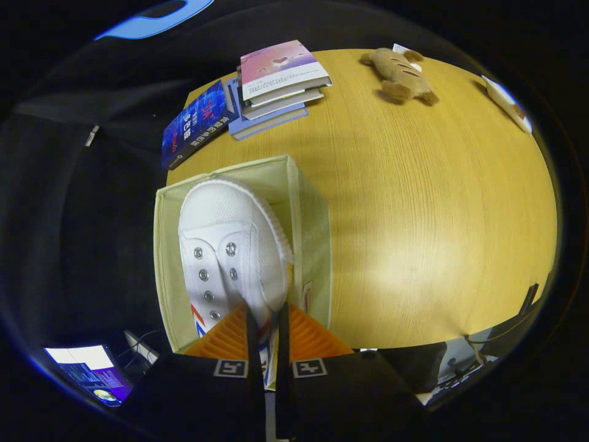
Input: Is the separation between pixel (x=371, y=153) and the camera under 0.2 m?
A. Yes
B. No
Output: B.
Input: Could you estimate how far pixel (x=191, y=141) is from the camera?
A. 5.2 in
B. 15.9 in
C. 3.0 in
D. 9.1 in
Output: B.
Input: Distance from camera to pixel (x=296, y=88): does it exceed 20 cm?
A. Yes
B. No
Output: A.
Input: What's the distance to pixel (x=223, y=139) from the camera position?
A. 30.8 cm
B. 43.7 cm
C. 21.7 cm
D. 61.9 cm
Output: B.
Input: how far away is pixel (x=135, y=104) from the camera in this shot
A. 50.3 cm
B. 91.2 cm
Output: A.
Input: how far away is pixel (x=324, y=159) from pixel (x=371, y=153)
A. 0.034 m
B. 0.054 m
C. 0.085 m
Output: C.
